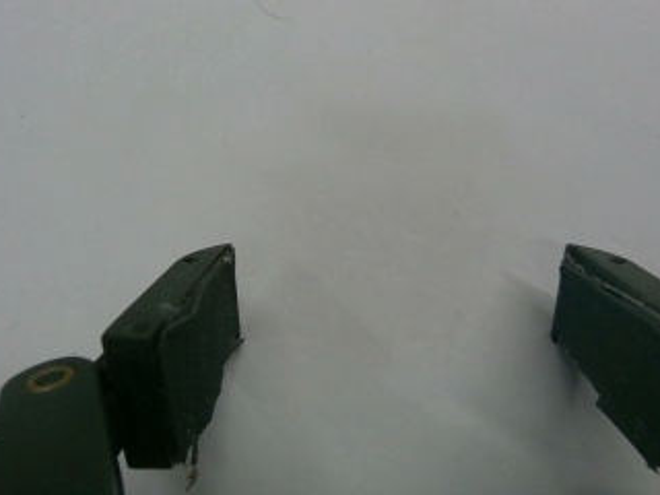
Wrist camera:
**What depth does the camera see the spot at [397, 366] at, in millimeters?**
125 millimeters

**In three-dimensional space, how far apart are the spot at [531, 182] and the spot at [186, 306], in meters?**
0.116 meters

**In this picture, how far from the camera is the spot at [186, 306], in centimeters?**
7.7 centimeters

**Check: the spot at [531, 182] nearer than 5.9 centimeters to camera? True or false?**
false

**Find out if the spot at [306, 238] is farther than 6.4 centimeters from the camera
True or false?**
true

